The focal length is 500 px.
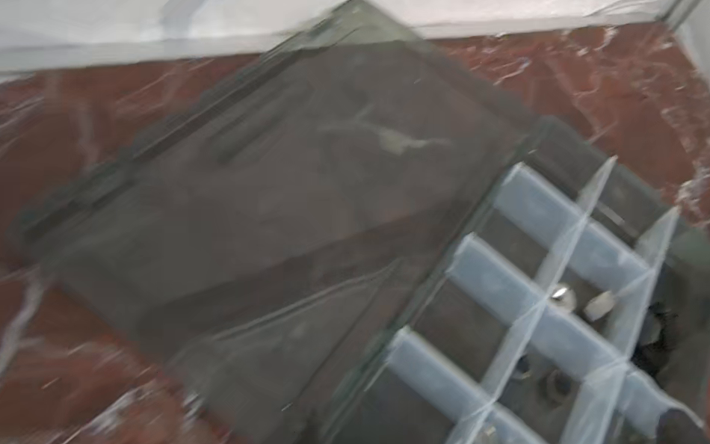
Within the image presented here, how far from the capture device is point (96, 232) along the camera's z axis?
354mm

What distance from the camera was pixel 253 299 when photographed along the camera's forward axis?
1.138 feet

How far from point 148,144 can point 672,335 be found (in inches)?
15.79

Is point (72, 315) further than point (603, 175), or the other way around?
point (603, 175)

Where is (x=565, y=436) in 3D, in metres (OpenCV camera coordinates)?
(0.135, 0.129, 0.316)

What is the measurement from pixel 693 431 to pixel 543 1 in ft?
1.835

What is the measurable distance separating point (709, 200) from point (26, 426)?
0.541m

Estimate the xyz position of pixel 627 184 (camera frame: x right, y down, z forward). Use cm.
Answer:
(22.8, -2.7, 38.4)

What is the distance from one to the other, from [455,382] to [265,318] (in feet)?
0.409

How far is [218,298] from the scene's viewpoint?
345mm

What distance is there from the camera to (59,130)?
38.2 cm

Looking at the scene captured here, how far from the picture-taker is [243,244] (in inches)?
14.23

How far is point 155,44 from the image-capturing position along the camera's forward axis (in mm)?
433

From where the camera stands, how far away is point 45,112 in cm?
38.6

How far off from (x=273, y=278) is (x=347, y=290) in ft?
0.151

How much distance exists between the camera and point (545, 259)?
385 millimetres

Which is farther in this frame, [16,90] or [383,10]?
[383,10]

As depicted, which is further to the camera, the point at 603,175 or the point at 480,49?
the point at 480,49

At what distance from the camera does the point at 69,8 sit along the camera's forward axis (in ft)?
1.346

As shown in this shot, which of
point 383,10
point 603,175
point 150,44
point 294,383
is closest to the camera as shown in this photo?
point 294,383

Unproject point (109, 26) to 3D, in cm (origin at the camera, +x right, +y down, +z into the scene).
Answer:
(-17.7, -14.0, 42.8)

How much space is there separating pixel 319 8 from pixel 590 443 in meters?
0.387

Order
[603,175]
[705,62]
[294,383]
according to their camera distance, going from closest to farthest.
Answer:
[294,383] → [603,175] → [705,62]
